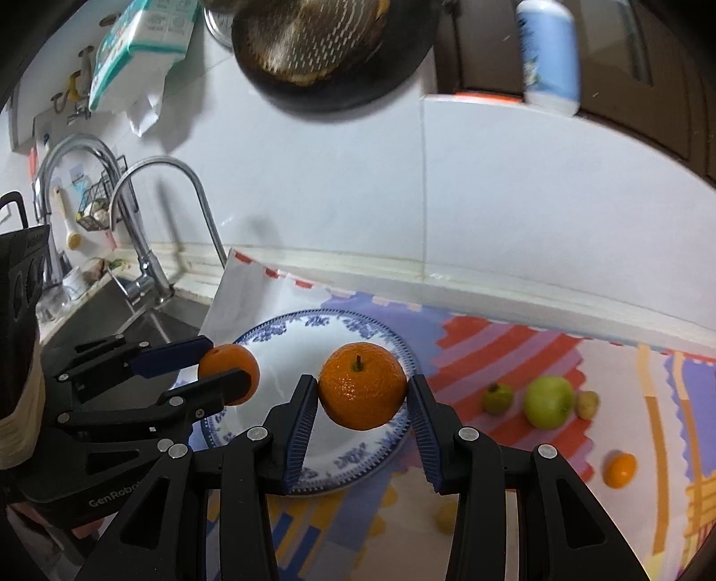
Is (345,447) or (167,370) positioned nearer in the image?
(167,370)

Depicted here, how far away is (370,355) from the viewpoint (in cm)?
11.6

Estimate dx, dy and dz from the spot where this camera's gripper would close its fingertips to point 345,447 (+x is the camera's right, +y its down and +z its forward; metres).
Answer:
(-0.015, 0.077, 0.074)

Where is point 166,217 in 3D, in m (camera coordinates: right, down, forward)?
(-0.418, -0.191, 0.457)

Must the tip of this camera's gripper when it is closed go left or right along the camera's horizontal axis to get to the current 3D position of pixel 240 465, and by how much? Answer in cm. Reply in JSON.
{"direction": "left", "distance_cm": 3.3}

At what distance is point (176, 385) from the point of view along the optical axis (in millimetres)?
291

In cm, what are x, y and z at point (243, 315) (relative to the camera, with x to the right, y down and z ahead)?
(-15.2, 1.0, 32.9)

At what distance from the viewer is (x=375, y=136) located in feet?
0.79

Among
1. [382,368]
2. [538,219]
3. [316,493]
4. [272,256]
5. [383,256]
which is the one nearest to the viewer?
[382,368]

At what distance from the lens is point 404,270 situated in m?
0.33

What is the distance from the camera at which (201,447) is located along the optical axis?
204mm

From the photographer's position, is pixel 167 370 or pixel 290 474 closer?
pixel 290 474

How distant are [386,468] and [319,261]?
26.9 centimetres

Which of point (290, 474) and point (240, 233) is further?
point (240, 233)

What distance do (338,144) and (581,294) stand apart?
0.32m

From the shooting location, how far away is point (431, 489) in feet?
0.57

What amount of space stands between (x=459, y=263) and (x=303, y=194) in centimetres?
20.5

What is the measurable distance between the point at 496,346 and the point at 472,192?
0.543 feet

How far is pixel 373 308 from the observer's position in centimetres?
33.5

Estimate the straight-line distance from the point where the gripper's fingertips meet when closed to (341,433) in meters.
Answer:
0.11

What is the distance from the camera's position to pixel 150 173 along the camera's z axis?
39.3 centimetres

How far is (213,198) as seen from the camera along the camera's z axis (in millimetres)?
373

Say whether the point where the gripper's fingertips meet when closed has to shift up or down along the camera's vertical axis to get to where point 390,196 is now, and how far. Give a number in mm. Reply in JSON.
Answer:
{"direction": "up", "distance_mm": 155}

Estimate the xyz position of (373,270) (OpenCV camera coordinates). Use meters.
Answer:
(0.015, -0.046, 0.338)

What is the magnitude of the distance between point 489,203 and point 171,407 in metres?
0.29

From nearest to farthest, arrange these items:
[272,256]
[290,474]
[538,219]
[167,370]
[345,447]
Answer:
[290,474], [167,370], [345,447], [538,219], [272,256]

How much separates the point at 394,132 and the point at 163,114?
1.354ft
